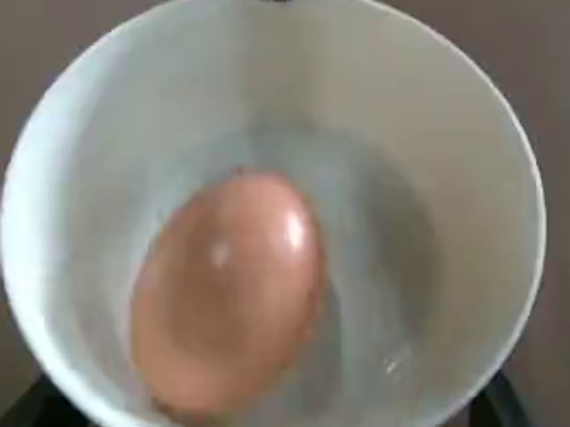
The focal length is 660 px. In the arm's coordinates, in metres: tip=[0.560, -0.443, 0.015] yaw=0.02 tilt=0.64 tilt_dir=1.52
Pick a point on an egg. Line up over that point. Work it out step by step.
Egg: at (230, 287)
Spot straight below the gripper: (281, 375)
Error right in the picture ≈ -0.012 m
Error up in the picture ≈ 0.014 m
Picture right, in the arm's axes = (cos(yaw), sin(yaw)) = (cos(0.02), sin(0.02)) = (1.000, 0.020)
Picture up, in the arm's axes = (-sin(yaw), cos(yaw)) = (-0.020, 1.000)
Move = error right × picture right + error up × picture up = -0.012 × (1.000, 0.020) + 0.014 × (-0.020, 1.000) = (-0.012, 0.014) m
Goal = tip + move = (0.560, -0.443) + (-0.012, 0.014) = (0.548, -0.429) m
Length of the move = √((-0.012)² + 0.014²) = 0.018 m
Lined up to begin with (within 0.02 m)? 0.018 < 0.02, so yes
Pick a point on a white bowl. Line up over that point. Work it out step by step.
White bowl: at (326, 86)
Spot straight below the gripper: (281, 375)
Error right in the picture ≈ 0.011 m
Error up in the picture ≈ 0.081 m
Picture right, in the arm's axes = (cos(yaw), sin(yaw)) = (cos(0.02), sin(0.02)) = (1.000, 0.020)
Picture up, in the arm's axes = (-sin(yaw), cos(yaw)) = (-0.020, 1.000)
Move = error right × picture right + error up × picture up = 0.011 × (1.000, 0.020) + 0.081 × (-0.020, 1.000) = (0.009, 0.081) m
Goal = tip + move = (0.560, -0.443) + (0.009, 0.081) = (0.569, -0.362) m
Length of the move = √(0.009² + 0.081²) = 0.081 m
Lined up to begin with (within 0.02 m)? 0.081 ≥ 0.02, so no
